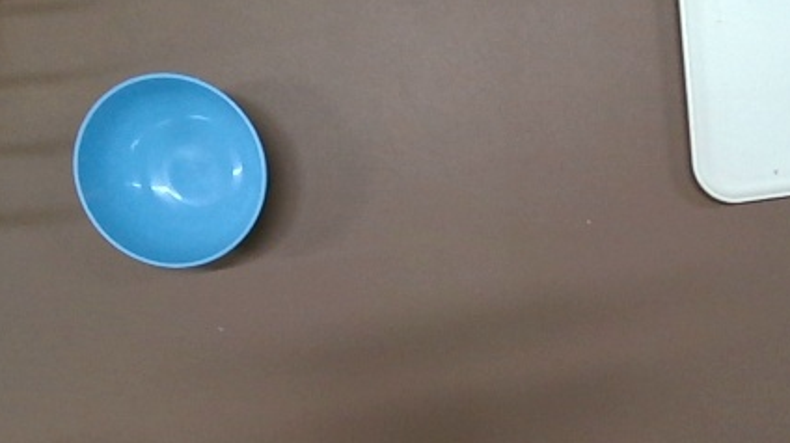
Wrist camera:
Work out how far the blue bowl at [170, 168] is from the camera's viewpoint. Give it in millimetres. 537 millimetres
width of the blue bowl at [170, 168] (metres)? 0.129 metres
